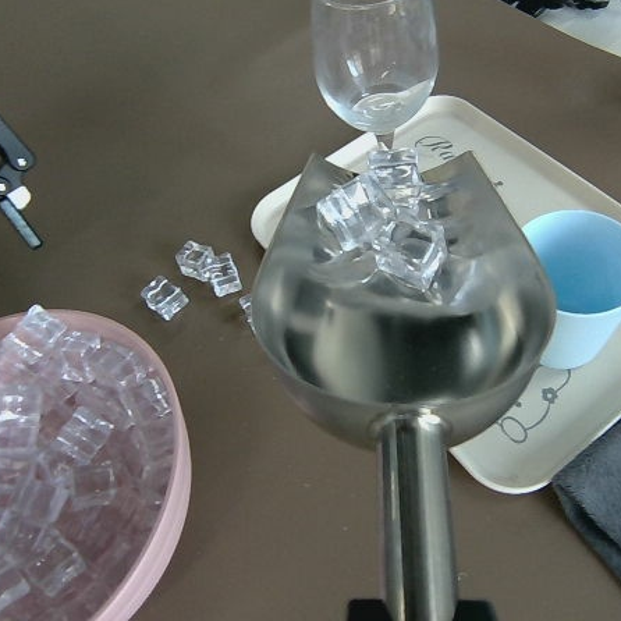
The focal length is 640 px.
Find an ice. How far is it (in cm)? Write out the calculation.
Position in the image: (162, 294)
Edge pixels: (149, 283), (177, 310)
Size in the image = √((177 − 149)² + (310 − 283)²) = 39 px
Actual size ≈ 3.0 cm
Distance = focal length × actual size / size in the image = 640 × 3.0 / 39 = 49.2 cm
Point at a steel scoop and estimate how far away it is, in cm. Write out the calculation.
Position in the image: (400, 369)
Edge pixels: (314, 420), (554, 304)
Size in the image = √((554 − 314)² + (420 − 304)²) = 267 px
Actual size ≈ 6.7 cm
Distance = focal length × actual size / size in the image = 640 × 6.7 / 267 = 16.1 cm
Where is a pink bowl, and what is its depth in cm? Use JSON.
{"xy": [149, 566], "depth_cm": 29.7}
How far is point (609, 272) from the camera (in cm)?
38.8
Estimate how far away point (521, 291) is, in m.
0.166
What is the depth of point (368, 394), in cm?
15.1
